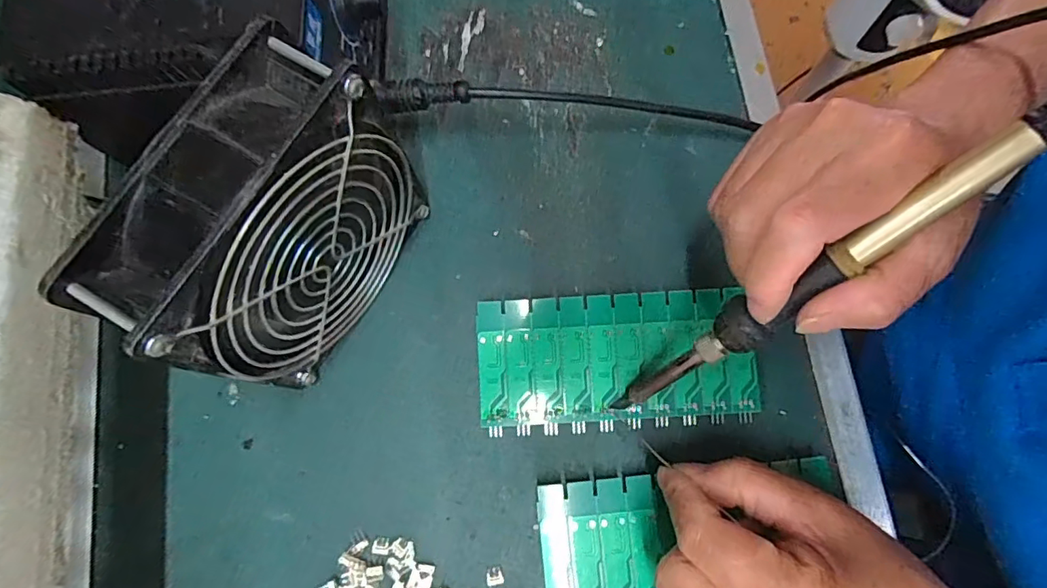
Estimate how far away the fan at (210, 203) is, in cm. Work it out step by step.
Opposite edges: (357, 73), (133, 358)
Actual size ≈ 15.6 cm
Size in pixels = √((357 − 133)² + (358 − 73)²) = 362 px
Focal length ≈ 520 px
Depth = focal length × actual size / size in pixels = 520 × 15.6 / 362 = 22.4 cm
